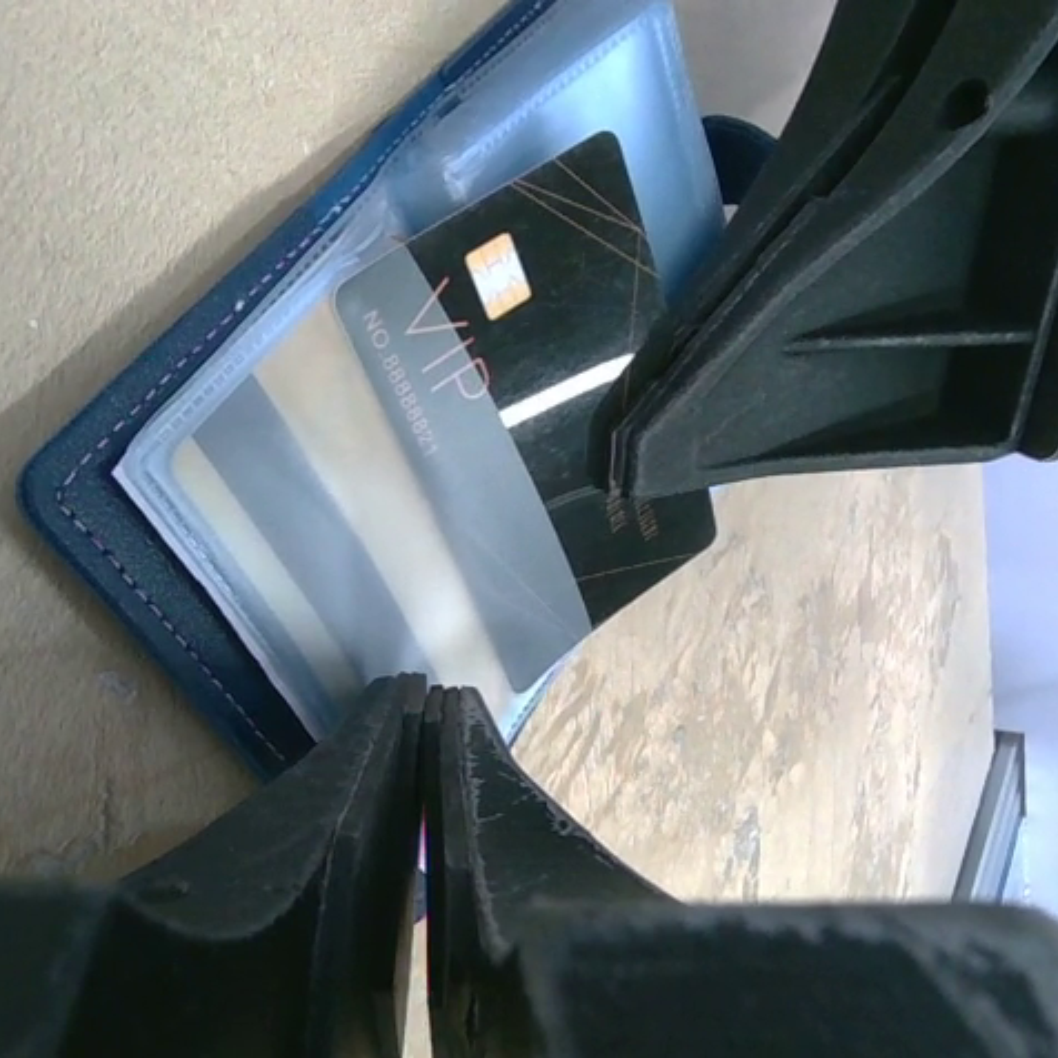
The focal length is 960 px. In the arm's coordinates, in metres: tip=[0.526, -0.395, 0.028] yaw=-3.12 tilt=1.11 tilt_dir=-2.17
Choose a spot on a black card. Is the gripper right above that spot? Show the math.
Black card: at (532, 265)
Spot straight below the gripper: (361, 685)
Offset right in the image ≈ 0.017 m
Offset up in the image ≈ 0.069 m
Image right, in the arm's axes = (cos(yaw), sin(yaw)) = (cos(-3.12), sin(-3.12)) = (-1.000, -0.022)
Image up, in the arm's axes = (-sin(yaw), cos(yaw)) = (0.022, -1.000)
Move = offset right × image right + offset up × image up = 0.017 × (-1.000, -0.022) + 0.069 × (0.022, -1.000) = (-0.015, -0.069) m
Goal = tip + move = (0.526, -0.395) + (-0.015, -0.069) = (0.511, -0.464) m
Length of the move = √((-0.015)² + (-0.069)²) = 0.071 m
Lined up (within 0.02 m)? 0.071 ≥ 0.02, so no
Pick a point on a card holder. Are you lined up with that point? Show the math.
Card holder: at (565, 72)
Spot straight below the gripper: (361, 685)
Offset right in the image ≈ 0.022 m
Offset up in the image ≈ 0.101 m
Image right, in the arm's axes = (cos(yaw), sin(yaw)) = (cos(-3.12), sin(-3.12)) = (-1.000, -0.022)
Image up, in the arm's axes = (-sin(yaw), cos(yaw)) = (0.022, -1.000)
Move = offset right × image right + offset up × image up = 0.022 × (-1.000, -0.022) + 0.101 × (0.022, -1.000) = (-0.020, -0.101) m
Goal = tip + move = (0.526, -0.395) + (-0.020, -0.101) = (0.506, -0.496) m
Length of the move = √((-0.020)² + (-0.101)²) = 0.103 m
Lined up (within 0.02 m)? 0.103 ≥ 0.02, so no
